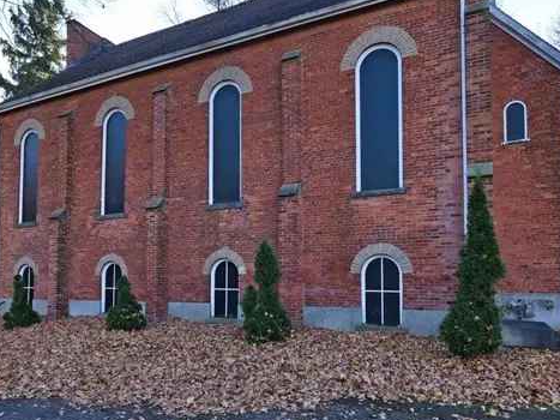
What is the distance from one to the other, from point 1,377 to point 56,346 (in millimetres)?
2167

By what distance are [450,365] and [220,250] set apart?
6692 mm

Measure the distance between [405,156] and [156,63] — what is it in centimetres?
804

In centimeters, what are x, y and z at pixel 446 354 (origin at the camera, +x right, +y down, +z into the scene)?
(293, 253, 913)

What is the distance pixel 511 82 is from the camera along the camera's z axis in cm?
1360

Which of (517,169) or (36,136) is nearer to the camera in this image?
(517,169)

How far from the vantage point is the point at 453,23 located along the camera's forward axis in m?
10.6

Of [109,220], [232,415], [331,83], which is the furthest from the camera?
[109,220]

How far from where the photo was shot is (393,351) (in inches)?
378

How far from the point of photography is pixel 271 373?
868 centimetres

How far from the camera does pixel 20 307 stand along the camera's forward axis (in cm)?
1537

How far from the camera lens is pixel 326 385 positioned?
26.5ft

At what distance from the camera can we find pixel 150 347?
36.6ft

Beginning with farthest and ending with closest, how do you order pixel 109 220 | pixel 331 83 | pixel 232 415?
pixel 109 220, pixel 331 83, pixel 232 415

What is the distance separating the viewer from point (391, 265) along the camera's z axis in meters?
11.2

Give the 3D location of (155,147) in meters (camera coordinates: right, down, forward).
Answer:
(-3.60, -1.82, 14.73)

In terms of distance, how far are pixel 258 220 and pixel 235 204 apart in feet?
2.69

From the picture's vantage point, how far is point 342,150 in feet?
38.7

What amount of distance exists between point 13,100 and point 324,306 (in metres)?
14.2

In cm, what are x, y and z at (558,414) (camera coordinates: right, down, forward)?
(362, 265, 679)

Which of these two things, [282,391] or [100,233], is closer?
[282,391]

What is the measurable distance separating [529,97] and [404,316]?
6986 millimetres
